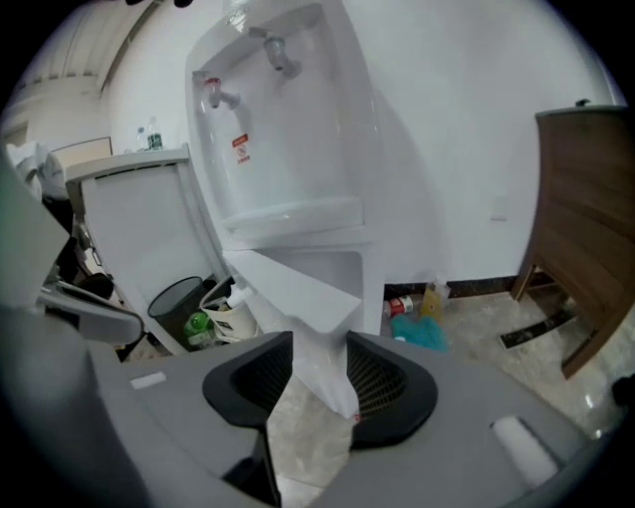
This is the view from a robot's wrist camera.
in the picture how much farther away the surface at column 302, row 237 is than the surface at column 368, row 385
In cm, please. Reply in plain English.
Compared with the surface at column 368, row 385, the surface at column 302, row 237 is farther from the lens by 13.0 cm.

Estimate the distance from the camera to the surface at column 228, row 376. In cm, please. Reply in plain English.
The picture puts the surface at column 228, row 376 at a depth of 4.6 cm.

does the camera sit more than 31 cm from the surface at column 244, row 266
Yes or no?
no

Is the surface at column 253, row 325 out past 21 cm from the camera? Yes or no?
yes

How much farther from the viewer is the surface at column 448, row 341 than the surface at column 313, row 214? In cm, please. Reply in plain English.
The surface at column 448, row 341 is more remote from the camera than the surface at column 313, row 214 by 16.4 cm.

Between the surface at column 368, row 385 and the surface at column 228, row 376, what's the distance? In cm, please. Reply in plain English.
The surface at column 368, row 385 and the surface at column 228, row 376 are 7.9 cm apart.

